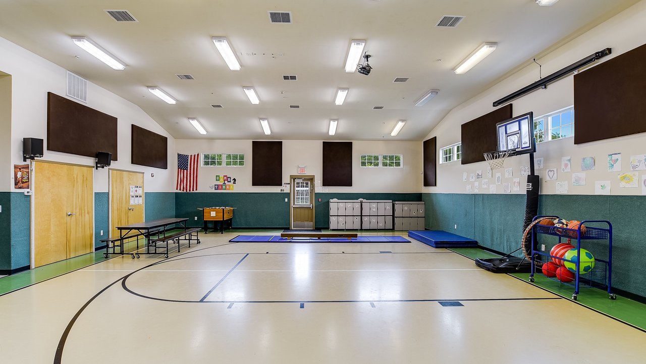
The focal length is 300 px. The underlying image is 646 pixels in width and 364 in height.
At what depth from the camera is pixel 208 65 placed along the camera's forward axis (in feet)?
21.6

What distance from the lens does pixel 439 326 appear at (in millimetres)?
3488

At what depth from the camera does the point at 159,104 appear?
9.45 meters

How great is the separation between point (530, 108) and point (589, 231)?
292 centimetres

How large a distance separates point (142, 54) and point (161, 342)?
5460mm

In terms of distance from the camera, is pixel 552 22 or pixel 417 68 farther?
pixel 417 68

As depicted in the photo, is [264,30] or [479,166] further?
[479,166]

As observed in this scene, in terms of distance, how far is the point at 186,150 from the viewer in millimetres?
12570

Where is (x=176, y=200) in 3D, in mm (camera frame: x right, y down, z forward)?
(-6010, 765, 12500)

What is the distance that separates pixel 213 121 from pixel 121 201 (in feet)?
13.0

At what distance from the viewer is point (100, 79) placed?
7.41m

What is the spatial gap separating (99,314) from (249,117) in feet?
25.9

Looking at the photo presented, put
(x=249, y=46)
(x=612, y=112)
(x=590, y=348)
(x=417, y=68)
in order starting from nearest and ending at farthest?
1. (x=590, y=348)
2. (x=612, y=112)
3. (x=249, y=46)
4. (x=417, y=68)

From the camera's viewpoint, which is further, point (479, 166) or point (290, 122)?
point (290, 122)

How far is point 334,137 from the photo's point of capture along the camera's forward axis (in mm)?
12500

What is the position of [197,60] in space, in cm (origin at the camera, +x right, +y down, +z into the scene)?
(-260, -252, 633)

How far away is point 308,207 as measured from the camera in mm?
12742

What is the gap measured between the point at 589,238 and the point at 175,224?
522 inches

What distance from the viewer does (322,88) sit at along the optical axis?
8.04 m

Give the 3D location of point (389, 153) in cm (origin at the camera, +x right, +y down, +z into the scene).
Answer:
(283, -122, 1291)

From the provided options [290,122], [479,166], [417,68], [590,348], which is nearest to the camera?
[590,348]

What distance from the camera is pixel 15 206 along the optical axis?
5.73 meters

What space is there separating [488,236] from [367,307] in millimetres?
5362
